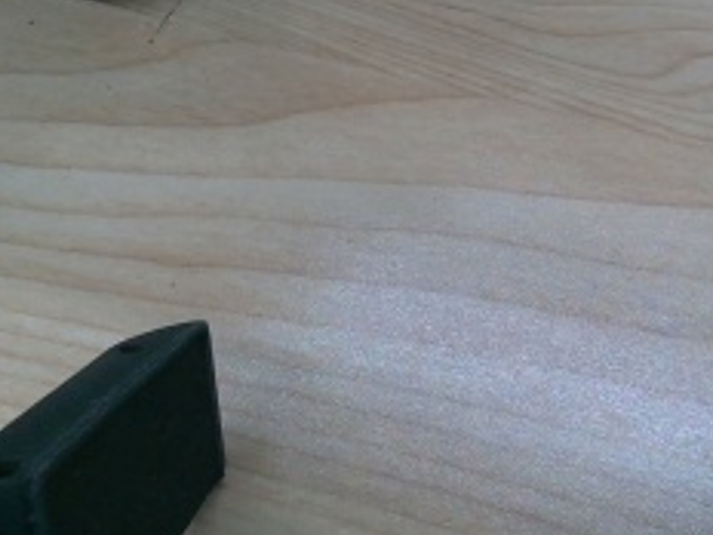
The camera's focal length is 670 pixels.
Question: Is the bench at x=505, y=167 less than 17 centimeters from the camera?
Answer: yes

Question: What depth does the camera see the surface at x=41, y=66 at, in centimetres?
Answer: 11.4

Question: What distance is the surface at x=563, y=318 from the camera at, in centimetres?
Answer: 8.0

